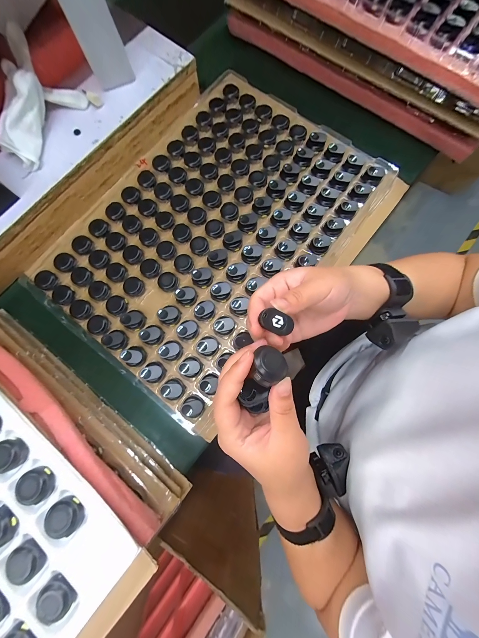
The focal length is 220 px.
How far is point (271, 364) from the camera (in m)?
0.164
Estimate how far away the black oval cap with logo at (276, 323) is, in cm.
17.9
